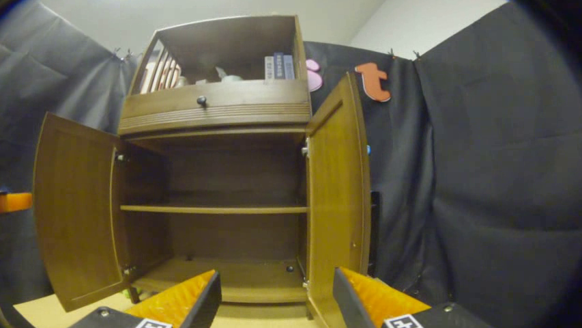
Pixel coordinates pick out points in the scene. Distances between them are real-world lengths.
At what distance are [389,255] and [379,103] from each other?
901 mm

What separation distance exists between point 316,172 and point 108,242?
23.04 inches

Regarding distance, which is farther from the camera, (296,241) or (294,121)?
(296,241)

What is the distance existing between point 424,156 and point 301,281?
94.0cm

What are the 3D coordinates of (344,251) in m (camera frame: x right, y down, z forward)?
(0.083, 0.146, 0.297)

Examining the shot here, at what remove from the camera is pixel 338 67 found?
1.120 meters

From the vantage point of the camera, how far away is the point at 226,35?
0.782 meters

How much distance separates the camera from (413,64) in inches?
46.04

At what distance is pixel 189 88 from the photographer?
1.792 feet

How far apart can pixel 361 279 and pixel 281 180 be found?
2.481ft

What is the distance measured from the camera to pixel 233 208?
1.745 feet

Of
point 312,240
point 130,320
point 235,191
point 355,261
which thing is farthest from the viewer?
point 235,191

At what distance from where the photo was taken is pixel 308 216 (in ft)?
1.728

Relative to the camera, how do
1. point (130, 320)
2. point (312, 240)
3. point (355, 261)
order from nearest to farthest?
point (130, 320)
point (355, 261)
point (312, 240)

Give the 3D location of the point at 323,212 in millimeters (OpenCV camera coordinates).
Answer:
(65, 109, 419)

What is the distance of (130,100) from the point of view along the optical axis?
1.673ft

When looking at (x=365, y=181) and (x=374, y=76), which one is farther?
(x=374, y=76)

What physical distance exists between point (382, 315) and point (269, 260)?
34.40 inches

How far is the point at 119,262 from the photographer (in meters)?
0.413

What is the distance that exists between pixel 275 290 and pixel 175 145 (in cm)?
62.8

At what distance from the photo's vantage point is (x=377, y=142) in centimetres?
103.5

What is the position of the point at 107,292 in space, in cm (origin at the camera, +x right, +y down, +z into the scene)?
(-47.8, 36.9, 31.5)

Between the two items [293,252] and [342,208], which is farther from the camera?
[293,252]
